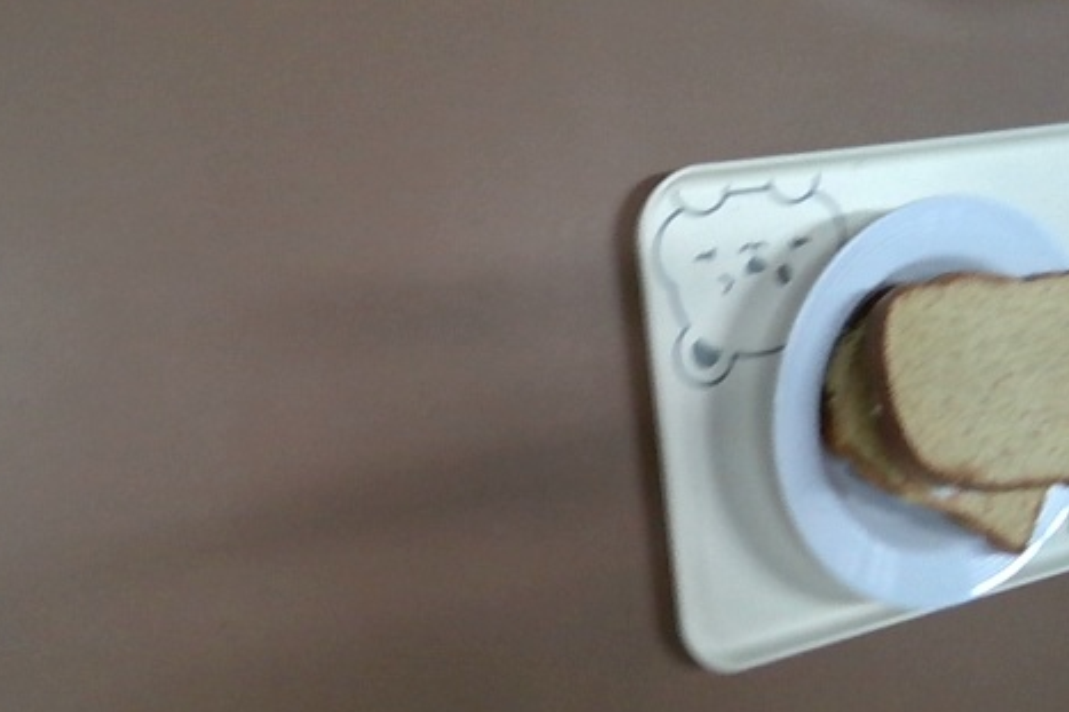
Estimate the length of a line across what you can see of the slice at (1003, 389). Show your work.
Real span ≈ 10.7 cm
Edges: (999, 278), (1007, 487)
Span in the image = √((1007 - 999)² + (487 - 278)²) = 209 px
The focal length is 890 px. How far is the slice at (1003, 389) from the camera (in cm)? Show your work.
Depth = focal length · real span / span in the image = 890 · 10.7 / 209 = 45.6 cm
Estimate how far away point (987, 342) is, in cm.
43.8
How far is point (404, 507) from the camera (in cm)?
42.8
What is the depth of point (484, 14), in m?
0.411
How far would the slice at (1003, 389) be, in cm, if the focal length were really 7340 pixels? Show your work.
Depth = focal length · real span / span in the image = 7340 · 10.7 / 209 = 375.8 cm
